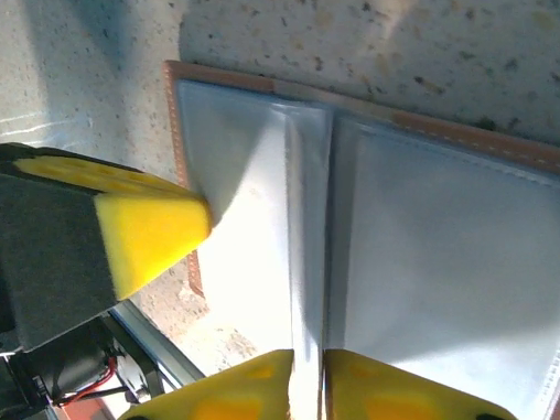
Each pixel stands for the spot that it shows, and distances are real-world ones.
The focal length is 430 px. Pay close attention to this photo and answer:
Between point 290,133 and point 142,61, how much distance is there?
98mm

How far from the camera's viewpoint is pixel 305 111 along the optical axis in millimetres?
110

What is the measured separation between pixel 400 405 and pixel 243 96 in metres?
0.09

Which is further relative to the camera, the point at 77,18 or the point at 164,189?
the point at 77,18

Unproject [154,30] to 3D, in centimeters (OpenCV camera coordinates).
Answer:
(-4.7, -6.8, 16.5)

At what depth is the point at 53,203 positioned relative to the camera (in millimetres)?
129

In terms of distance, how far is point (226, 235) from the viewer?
15.9 centimetres

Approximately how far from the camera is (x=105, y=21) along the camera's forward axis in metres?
0.19

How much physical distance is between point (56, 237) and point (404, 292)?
10.1 cm

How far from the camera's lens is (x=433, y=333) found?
0.333 feet

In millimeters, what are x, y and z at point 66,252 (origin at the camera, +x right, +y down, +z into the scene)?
(-64, 13, 133)

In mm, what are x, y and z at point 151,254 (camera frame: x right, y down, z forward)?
(-41, 14, 142)

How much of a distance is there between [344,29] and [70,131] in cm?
24.5

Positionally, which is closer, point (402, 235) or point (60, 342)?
point (402, 235)

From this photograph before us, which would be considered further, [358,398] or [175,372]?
[175,372]

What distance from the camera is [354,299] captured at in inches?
4.67

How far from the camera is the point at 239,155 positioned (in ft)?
0.45

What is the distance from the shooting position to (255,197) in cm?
13.8

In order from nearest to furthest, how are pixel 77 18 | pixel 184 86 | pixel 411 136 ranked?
pixel 411 136 < pixel 184 86 < pixel 77 18

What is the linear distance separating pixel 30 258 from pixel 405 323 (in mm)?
110

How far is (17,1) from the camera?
27.6cm

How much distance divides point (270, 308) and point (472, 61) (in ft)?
0.34

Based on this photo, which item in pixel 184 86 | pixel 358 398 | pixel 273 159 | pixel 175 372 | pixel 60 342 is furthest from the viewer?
pixel 60 342
